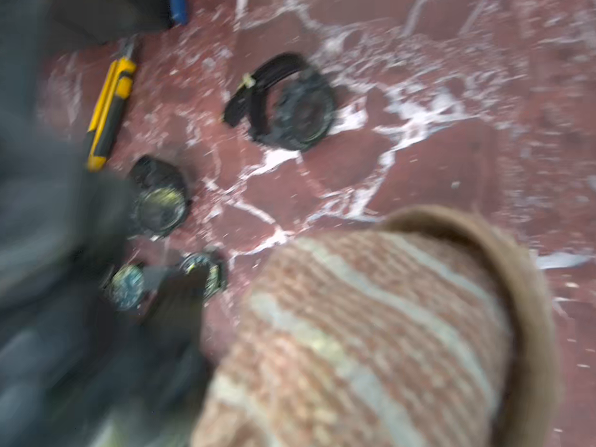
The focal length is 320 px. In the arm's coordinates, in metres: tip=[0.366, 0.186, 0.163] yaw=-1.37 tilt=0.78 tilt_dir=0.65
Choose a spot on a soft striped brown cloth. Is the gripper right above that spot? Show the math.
Soft striped brown cloth: pixel (315, 392)
Where the gripper would land: (389, 319)
Offset right in the picture ≈ 0.016 m, ignoring height (the point only appears left of the landing spot because of the viewpoint)
Offset up in the picture ≈ 0.009 m, ignoring height (the point only appears below the landing spot because of the viewpoint)
Picture right, in the arm's axes = (cos(yaw), sin(yaw)) = (cos(-1.37), sin(-1.37)) = (0.199, -0.980)
Picture up, in the arm's axes = (-sin(yaw), cos(yaw)) = (0.980, 0.199)
Move = offset right × picture right + offset up × picture up = 0.016 × (0.199, -0.980) + 0.009 × (0.980, 0.199) = (0.012, -0.014) m
New position = tip + move = (0.366, 0.186) + (0.012, -0.014) = (0.378, 0.172) m
Distance to move = √(0.012² + (-0.014)²) = 0.018 m
Lined up (within 0.02 m)? 0.018 < 0.02, so yes
